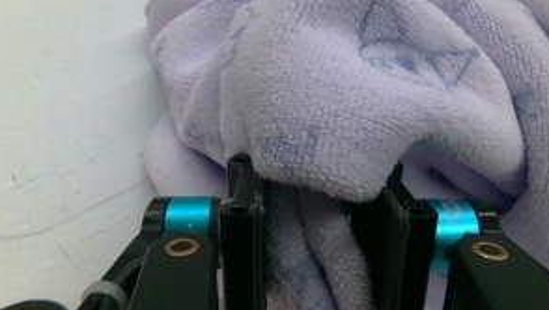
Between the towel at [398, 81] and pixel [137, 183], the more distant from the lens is pixel [137, 183].
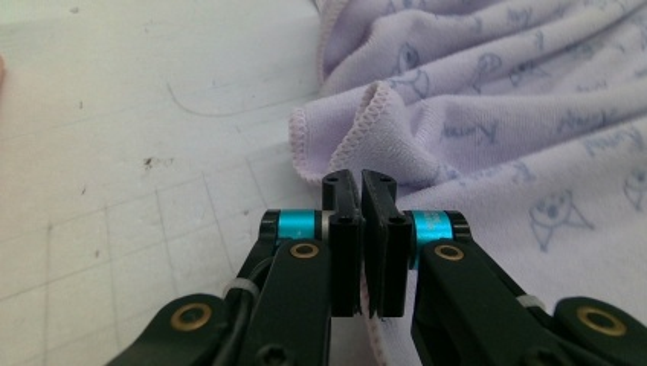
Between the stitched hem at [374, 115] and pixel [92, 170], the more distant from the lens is pixel [92, 170].
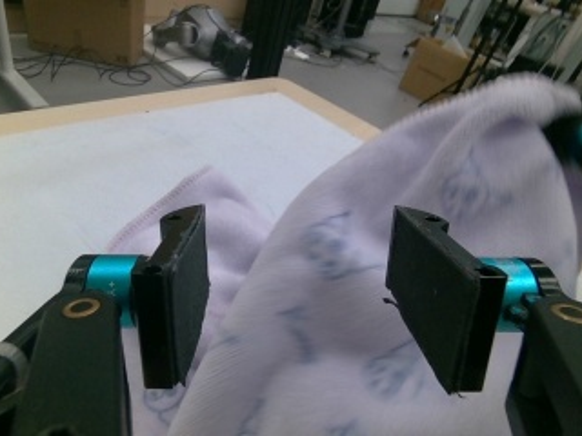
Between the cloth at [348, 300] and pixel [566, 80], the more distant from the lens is pixel [566, 80].
